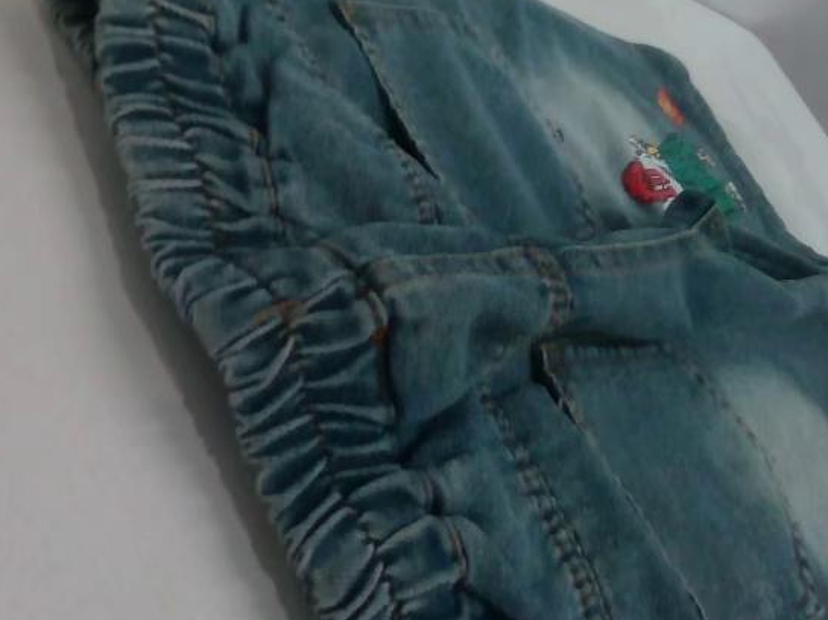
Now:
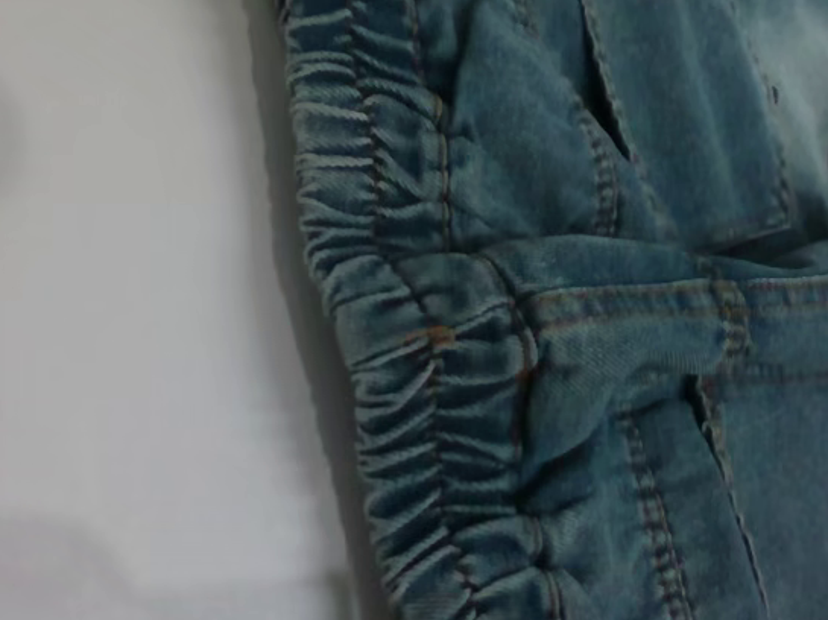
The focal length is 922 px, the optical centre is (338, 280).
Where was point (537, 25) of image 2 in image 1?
[334, 80]
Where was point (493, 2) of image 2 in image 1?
[289, 60]
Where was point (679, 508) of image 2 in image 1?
[557, 473]
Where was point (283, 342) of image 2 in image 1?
[146, 352]
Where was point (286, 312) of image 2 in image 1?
[145, 325]
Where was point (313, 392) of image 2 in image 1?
[185, 395]
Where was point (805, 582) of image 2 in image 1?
[698, 537]
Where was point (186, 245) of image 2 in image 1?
[34, 270]
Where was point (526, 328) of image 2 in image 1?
[370, 292]
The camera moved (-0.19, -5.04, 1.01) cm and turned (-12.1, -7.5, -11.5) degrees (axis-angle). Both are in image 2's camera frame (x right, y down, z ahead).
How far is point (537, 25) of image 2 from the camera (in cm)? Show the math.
Same point in image 1: (334, 80)
Lens distortion: small
Without the rotation = (334, 80) rotated by (12.1, 7.5, 11.5) degrees = (523, -123)
Disparity in y = -123 − 25 = -148 px
Pixels from centre = -123 − 280 = -403 px
Depth = (focal length × move down − pixels from centre × move ahead) / disparity = (922 × (-5.04) − (-403) × 1.01) / (-148) = (-4646.88 − (-407.03)) / (-148) = -4239.85 / (-148) = 28.6 cm
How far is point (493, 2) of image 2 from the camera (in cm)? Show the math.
Same point in image 1: (289, 60)
Lens distortion: small
Without the rotation = (289, 60) rotated by (12.1, 7.5, 11.5) degrees = (480, -154)
Disparity in y = -154 − 2 = -156 px
Pixels from centre = -154 − 280 = -434 px
Depth = (focal length × move down − pixels from centre × move ahead) / disparity = (922 × (-5.04) − (-434) × 1.01) / (-156) = (-4646.88 − (-438.34)) / (-156) = -4208.54 / (-156) = 27.0 cm
